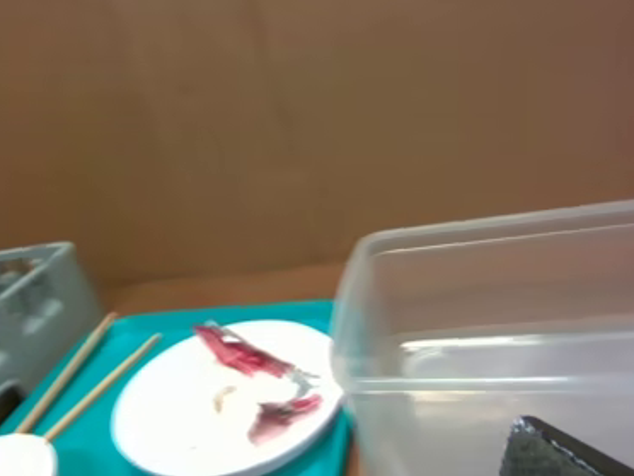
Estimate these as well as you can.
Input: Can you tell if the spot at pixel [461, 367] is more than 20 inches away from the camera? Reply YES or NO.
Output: NO
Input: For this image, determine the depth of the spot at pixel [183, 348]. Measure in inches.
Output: Roughly 19.4 inches.
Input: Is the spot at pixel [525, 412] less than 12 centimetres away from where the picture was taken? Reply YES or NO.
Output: NO
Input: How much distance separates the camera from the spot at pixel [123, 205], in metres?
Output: Looks like 0.676 metres.
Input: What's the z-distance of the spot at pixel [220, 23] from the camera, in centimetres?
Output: About 56.2 centimetres from the camera.
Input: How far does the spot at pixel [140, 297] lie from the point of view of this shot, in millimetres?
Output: It's about 674 millimetres away.
